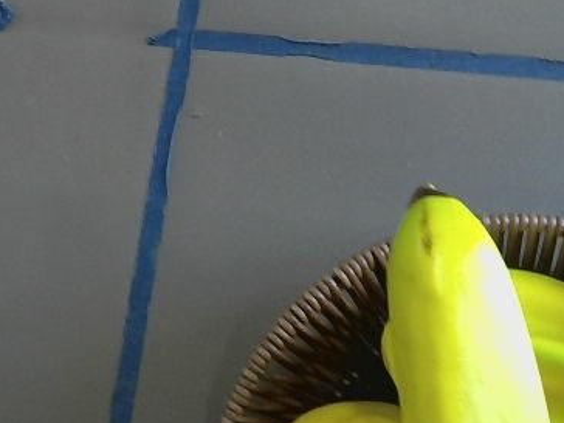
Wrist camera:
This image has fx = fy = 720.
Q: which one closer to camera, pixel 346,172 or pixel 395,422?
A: Pixel 395,422
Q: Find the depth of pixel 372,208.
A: About 32.4cm
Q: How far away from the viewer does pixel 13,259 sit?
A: About 32.4cm
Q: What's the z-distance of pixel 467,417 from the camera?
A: About 20.6cm
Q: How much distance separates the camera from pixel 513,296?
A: About 22.1cm
